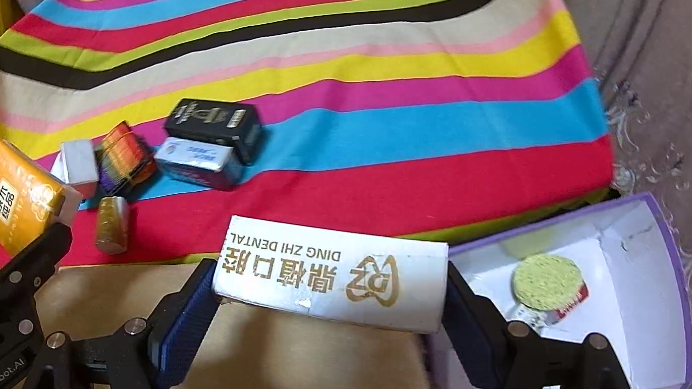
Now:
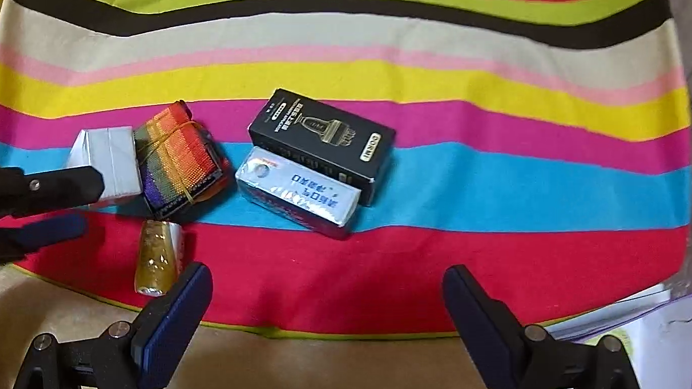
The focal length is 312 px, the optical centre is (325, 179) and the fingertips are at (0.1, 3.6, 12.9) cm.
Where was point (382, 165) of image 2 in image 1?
[251, 131]
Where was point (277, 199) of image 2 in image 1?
[179, 165]
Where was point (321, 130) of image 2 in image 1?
[205, 116]
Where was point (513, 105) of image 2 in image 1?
[379, 73]
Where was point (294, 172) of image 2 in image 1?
[189, 145]
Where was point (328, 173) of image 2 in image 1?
[211, 142]
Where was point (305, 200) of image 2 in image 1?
[196, 160]
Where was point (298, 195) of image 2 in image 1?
[191, 158]
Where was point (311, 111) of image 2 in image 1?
[201, 106]
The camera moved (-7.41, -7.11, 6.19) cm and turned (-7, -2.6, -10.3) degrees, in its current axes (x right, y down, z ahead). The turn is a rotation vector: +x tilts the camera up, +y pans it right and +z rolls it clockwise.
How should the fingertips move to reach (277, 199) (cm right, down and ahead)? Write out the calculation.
In image 1: (179, 165)
Lens distortion: small
Corrected for the turn = (179, 165) rotated by (7, 2.6, 10.3) degrees = (202, 102)
Parallax in y = 102 - 199 = -97 px
Pixels from centre = 102 - 179 = -77 px
Depth = (focal length · move down - pixels from centre · move ahead) / parallax = (312 · (-7.11) - (-77) · 6.19) / (-97) = (-2218.32 - (-476.63)) / (-97) = -1741.69 / (-97) = 18.0 cm
Right of the camera = (x - centre x) · depth / focal length = (277 - 325) · 18.0 / 312 = -2.8 cm
Down from the camera = (y - centre y) · depth / focal length = (199 - 179) · 18.0 / 312 = 1.2 cm
From the fingertips = (right, down, depth) - fingertips = (-2.8, 1.2, 18.0) - (0.1, 3.6, 12.9) = (-2.9, -2.4, 5.1) cm
Would closing now pinch that exact spot? no
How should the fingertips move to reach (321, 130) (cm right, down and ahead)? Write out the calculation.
In image 1: (205, 116)
Lens distortion: too large to triangulate
Depth by eye ≈ 18.0 cm
Right of the camera = (x - centre x) · depth / focal length = (321 - 325) · 18.0 / 312 = -0.2 cm
Down from the camera = (y - centre y) · depth / focal length = (130 - 179) · 18.0 / 312 = -2.8 cm
From the fingertips = (right, down, depth) - fingertips = (-0.2, -2.8, 18.0) - (0.1, 3.6, 12.9) = (-0.3, -6.4, 5.1) cm
Would closing now pinch that exact spot? no
